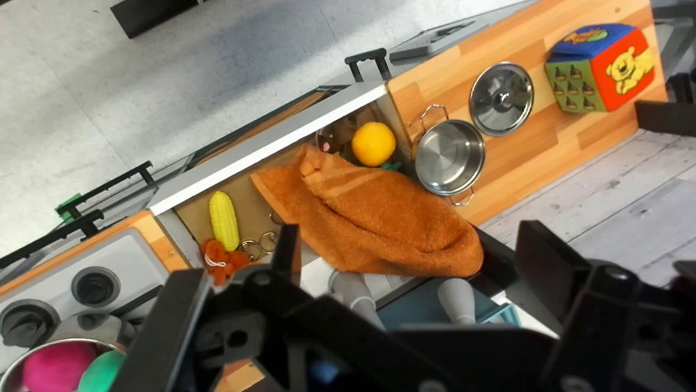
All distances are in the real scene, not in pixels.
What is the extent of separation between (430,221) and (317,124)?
179 millimetres

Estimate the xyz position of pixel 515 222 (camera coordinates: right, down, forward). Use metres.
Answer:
(0.221, 0.034, 0.524)

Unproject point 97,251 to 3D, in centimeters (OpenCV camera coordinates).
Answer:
(-27.8, 6.1, 44.4)

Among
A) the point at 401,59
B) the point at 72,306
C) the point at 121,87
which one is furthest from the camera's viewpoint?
the point at 121,87

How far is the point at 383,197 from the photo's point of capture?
0.494m

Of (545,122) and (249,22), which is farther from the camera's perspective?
(249,22)

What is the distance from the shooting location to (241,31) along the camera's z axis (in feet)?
2.991

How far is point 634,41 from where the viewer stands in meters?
0.457

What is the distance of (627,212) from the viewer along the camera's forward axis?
17.87 inches

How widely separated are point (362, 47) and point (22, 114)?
0.767 metres

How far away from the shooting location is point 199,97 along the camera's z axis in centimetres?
92.0

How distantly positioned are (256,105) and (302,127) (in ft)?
1.675

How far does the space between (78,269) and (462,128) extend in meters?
0.474

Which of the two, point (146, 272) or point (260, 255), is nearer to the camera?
point (146, 272)

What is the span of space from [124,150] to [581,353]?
1007 mm

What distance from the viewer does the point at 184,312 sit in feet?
0.320

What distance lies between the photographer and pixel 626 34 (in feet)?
1.491

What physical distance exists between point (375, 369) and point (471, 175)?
18.13 inches

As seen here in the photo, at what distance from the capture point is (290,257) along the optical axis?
0.423 ft

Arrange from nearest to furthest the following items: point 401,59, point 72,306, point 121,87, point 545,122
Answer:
1. point 72,306
2. point 545,122
3. point 401,59
4. point 121,87

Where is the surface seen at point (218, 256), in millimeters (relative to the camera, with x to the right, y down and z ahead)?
(-167, 77, 518)

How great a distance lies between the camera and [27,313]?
42.6 cm
